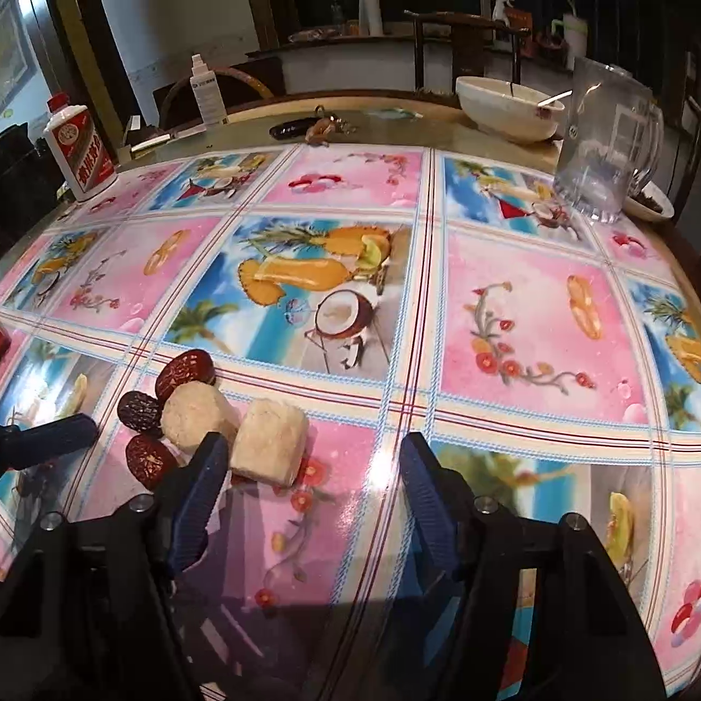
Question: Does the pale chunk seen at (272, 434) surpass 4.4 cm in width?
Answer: No.

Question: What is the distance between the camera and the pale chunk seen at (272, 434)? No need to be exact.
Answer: Roughly 11 cm from the viewpoint.

